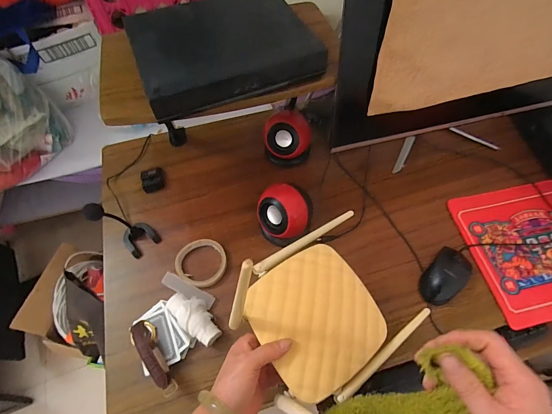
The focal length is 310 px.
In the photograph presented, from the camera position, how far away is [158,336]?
0.51m

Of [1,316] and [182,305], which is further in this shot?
[1,316]

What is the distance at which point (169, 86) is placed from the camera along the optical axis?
40.7cm

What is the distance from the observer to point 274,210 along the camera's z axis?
560 millimetres

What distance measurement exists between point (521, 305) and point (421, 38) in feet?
1.56

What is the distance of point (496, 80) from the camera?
1.810 ft

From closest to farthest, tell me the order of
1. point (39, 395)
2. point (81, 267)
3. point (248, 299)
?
point (248, 299) → point (81, 267) → point (39, 395)

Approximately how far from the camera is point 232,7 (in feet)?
1.70

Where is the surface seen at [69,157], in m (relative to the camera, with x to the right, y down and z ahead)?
(-0.649, -0.155, 0.982)

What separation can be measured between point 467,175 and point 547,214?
160 millimetres

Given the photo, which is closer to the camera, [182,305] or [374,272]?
[182,305]

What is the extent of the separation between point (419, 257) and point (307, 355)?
31.8 cm

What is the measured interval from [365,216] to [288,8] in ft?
1.31

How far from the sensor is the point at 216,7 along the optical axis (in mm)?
521

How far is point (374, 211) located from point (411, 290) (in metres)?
0.16

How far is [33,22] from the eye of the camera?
843 mm

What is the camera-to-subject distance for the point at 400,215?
0.64m

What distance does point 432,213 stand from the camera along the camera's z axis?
63.5 cm

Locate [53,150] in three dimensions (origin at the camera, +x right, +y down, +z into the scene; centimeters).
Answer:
(-66.2, -17.0, 93.3)

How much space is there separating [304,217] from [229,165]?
235 millimetres

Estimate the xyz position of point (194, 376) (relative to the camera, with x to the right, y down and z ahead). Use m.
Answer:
(-0.129, 0.270, 0.502)

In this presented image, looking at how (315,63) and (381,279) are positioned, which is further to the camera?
(381,279)

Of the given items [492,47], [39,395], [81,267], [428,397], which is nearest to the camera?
[428,397]
